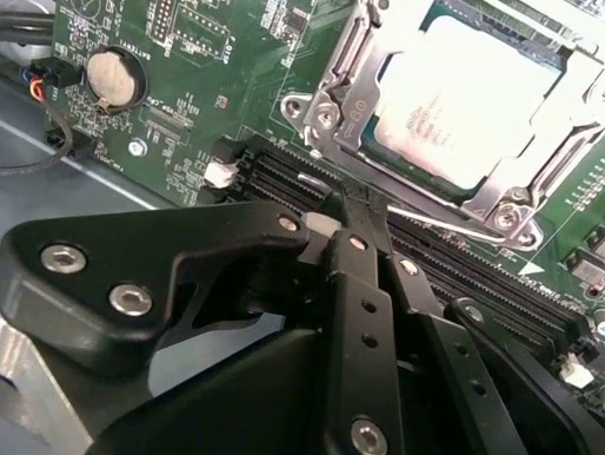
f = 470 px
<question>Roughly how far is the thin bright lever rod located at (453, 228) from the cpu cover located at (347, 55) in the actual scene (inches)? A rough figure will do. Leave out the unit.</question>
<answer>3</answer>
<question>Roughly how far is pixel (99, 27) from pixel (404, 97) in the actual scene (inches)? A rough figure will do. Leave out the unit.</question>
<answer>5</answer>
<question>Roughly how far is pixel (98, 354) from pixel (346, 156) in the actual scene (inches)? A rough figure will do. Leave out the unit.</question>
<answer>5</answer>
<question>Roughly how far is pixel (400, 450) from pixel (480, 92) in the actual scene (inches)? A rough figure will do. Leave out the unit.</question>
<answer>4</answer>
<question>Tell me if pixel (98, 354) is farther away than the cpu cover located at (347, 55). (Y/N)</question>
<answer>N</answer>
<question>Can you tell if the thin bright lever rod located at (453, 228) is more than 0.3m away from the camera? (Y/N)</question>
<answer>N</answer>
